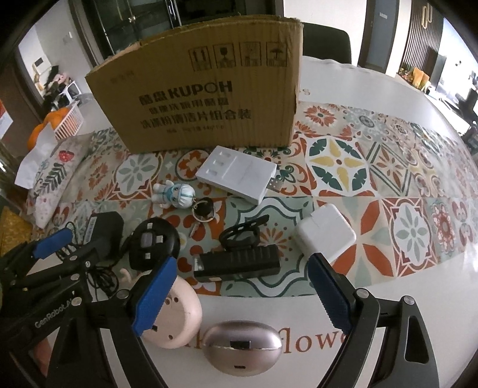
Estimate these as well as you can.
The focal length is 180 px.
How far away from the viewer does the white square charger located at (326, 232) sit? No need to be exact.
14cm
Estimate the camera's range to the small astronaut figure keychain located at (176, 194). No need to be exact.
17cm
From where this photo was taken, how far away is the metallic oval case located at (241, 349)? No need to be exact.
10cm
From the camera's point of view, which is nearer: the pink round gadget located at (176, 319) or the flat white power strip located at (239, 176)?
the pink round gadget
